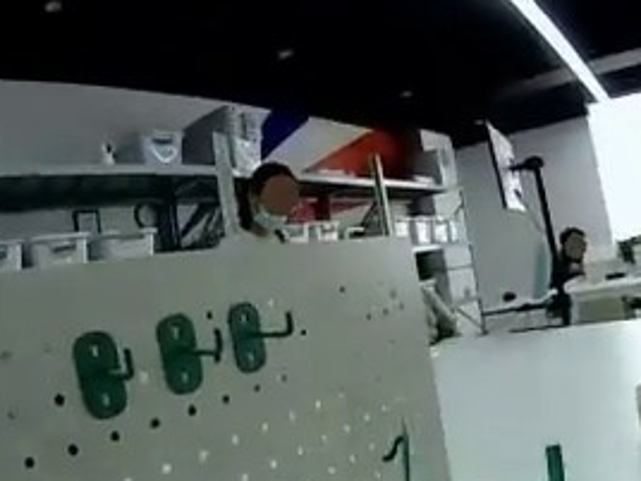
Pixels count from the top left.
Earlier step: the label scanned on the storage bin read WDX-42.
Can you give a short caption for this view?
A tilted view of a pegboard with green hooks in a workspace, with two people and storage shelves behind it.
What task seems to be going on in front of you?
No clear task is visible, though you seem to be facing a pegboard fitted with hooks.
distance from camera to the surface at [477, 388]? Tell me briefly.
The depth is 122.4 centimeters.
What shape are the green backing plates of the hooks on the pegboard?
Rounded oblongs
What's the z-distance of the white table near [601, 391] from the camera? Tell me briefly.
Estimated at 93.9 centimeters.
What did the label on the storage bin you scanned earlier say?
WDX-42
